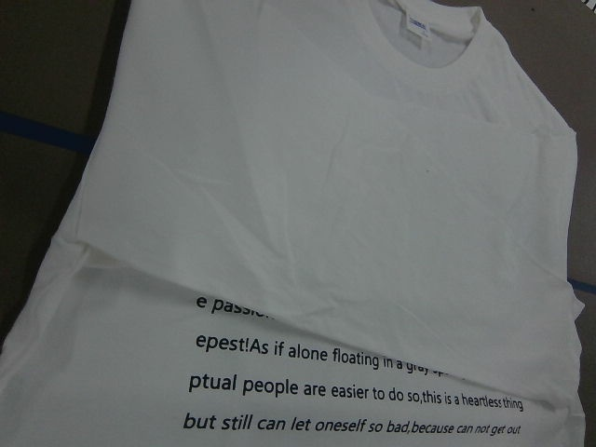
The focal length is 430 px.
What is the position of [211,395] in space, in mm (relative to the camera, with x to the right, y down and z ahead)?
(-51, 99, 254)

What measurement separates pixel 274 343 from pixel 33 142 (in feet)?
0.59

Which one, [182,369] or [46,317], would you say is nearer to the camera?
[46,317]

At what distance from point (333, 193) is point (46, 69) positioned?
0.20m

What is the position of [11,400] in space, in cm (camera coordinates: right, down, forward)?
(-13.6, 8.3, 20.4)

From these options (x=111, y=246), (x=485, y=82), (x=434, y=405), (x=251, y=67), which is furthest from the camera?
(x=485, y=82)

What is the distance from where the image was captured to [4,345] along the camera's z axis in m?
0.20

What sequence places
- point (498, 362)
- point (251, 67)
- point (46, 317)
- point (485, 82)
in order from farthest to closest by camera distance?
point (485, 82)
point (498, 362)
point (251, 67)
point (46, 317)

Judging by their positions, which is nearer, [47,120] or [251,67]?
[47,120]

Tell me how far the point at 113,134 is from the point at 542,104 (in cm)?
47.0

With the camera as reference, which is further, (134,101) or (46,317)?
(134,101)

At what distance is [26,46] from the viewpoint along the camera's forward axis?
0.753ft

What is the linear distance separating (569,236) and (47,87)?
1.702ft

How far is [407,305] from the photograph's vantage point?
34.4 centimetres

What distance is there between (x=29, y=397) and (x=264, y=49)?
0.26 m

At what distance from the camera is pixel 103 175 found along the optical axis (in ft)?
0.79

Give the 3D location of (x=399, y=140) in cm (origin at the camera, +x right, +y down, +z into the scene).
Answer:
(8.6, -7.3, 36.7)

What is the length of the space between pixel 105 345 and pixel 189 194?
97 millimetres

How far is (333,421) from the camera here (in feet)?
0.97

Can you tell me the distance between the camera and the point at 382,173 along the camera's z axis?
351mm

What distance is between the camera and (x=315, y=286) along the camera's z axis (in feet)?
0.99

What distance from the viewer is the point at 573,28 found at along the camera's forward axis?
0.57 meters

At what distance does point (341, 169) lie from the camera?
329 mm
